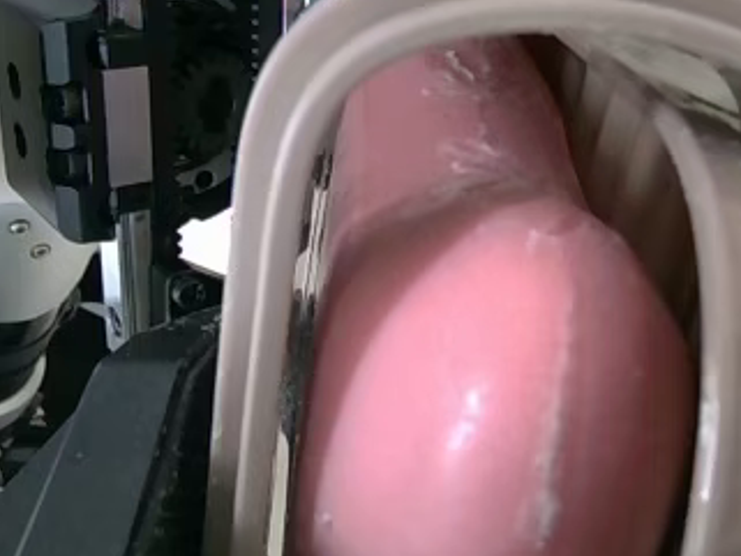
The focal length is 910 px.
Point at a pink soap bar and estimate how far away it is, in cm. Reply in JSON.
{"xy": [502, 414], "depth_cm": 5.5}
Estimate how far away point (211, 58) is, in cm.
16.1
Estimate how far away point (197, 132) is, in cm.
16.4
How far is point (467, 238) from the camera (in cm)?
6.2
